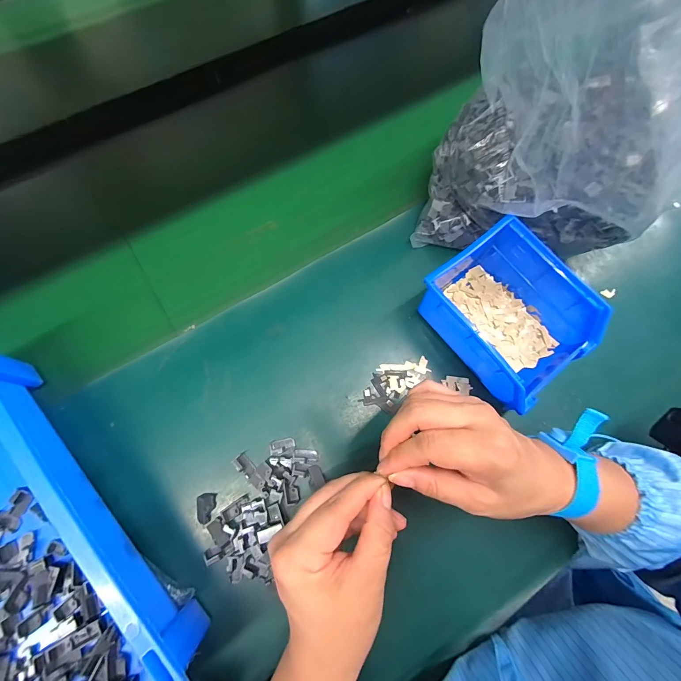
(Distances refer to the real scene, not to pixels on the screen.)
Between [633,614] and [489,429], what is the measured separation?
0.18 m

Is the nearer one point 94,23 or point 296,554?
point 296,554

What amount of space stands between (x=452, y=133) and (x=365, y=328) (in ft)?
0.72

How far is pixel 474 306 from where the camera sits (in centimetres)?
33.5

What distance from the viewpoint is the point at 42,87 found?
34.94 inches

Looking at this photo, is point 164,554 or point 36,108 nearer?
point 164,554

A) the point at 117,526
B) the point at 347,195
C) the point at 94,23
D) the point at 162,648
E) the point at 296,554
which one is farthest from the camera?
the point at 94,23

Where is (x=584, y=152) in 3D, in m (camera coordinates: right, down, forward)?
(0.206, -0.159, 0.278)

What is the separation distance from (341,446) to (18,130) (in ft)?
4.14

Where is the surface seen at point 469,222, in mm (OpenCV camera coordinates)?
(129, -118, 331)

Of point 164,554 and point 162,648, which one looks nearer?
point 162,648

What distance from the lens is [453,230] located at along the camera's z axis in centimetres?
33.6

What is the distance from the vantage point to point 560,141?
279mm

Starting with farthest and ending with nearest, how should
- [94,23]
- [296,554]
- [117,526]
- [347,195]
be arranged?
[94,23] → [347,195] → [117,526] → [296,554]

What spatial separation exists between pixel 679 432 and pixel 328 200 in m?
0.39

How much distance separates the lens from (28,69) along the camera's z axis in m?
0.85

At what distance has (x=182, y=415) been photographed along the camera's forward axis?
0.30 meters

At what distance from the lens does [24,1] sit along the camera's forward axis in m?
0.76

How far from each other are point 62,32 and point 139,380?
1089 mm

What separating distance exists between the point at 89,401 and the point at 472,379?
0.36m

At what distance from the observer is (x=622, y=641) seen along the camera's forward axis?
0.21 m

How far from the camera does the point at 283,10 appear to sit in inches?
28.61

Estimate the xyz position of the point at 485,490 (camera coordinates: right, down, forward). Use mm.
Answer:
(87, 90, 198)
